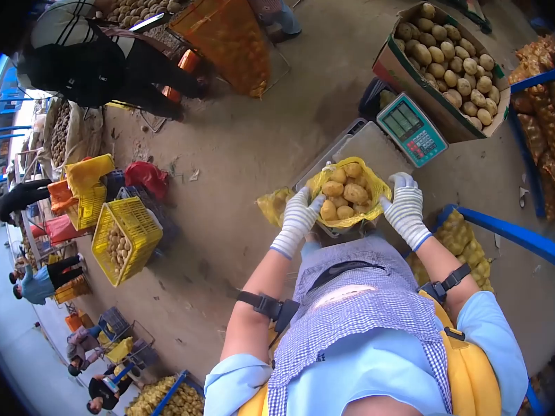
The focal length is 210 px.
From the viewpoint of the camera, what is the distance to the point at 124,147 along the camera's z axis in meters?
1.49

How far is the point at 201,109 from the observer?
49.58 inches

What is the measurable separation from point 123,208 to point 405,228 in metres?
1.35

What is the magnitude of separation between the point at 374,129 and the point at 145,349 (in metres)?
2.98

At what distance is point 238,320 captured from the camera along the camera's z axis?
325mm

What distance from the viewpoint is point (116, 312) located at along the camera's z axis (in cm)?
186.3

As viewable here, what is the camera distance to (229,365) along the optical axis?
21.3 centimetres

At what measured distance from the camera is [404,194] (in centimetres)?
37.0

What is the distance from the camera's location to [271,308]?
357 millimetres

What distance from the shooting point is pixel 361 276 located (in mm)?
401

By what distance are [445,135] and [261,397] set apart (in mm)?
829

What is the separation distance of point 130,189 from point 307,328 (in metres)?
1.55

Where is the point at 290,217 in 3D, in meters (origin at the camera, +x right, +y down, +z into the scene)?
(0.026, 0.020, 0.430)

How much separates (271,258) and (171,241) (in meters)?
1.32

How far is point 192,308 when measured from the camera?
1.58 metres

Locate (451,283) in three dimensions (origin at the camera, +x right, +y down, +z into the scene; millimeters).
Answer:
(314, 137, 271)

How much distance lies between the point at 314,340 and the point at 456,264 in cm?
32.8

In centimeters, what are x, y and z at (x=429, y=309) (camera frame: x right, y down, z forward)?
(18.7, 12.5, 19.1)
